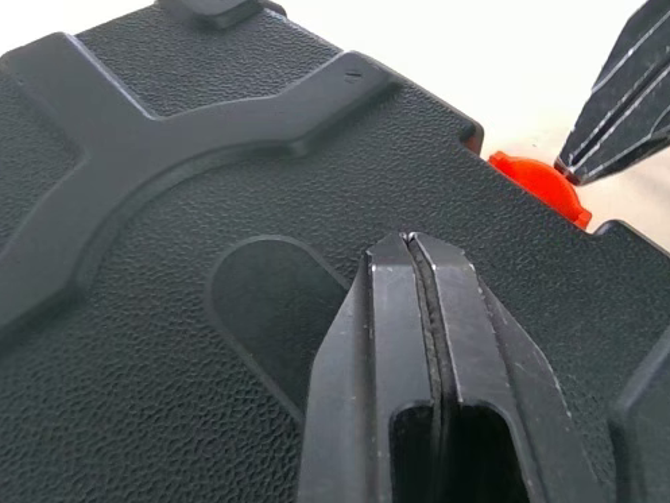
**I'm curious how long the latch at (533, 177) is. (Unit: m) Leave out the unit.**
0.027

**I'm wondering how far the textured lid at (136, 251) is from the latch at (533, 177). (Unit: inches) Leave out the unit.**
3.5

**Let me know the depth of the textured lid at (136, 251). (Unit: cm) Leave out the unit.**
10.5

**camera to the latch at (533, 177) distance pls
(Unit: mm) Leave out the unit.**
126

